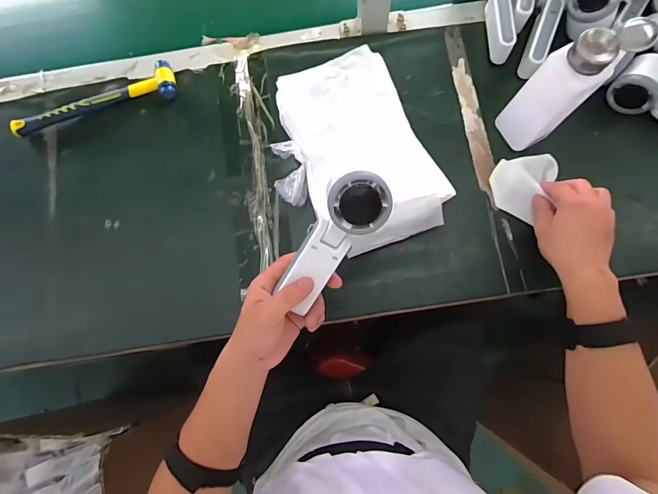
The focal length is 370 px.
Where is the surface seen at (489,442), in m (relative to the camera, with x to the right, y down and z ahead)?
(0.514, 0.627, 1.180)

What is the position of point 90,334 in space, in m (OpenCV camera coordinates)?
(-0.361, 0.132, 0.556)

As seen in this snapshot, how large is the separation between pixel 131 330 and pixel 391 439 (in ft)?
1.443

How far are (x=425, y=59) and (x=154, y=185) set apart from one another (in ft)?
1.521

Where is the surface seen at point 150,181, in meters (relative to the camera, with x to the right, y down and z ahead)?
(-0.287, -0.105, 0.590)

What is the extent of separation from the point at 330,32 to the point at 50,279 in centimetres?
54.8

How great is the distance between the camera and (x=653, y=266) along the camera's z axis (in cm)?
46.9

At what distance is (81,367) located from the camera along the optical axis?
1195 mm

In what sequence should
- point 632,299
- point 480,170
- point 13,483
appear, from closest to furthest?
point 480,170, point 13,483, point 632,299

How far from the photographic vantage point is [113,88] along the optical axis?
0.552 m

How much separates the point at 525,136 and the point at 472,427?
0.464 meters

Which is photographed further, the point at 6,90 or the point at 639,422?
the point at 6,90

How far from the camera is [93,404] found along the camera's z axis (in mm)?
1166

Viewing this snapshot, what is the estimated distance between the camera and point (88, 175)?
1.810ft

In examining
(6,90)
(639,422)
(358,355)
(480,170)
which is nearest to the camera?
(639,422)

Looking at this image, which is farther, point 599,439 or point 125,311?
point 125,311

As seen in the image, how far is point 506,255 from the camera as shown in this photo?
48.9 cm

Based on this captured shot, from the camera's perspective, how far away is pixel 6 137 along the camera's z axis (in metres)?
0.565

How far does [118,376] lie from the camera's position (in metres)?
1.207

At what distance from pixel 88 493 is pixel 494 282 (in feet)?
2.591

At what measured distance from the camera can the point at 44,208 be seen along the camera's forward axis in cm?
53.0

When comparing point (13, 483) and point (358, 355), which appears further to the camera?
point (358, 355)

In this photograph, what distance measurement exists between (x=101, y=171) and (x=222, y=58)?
0.820 feet
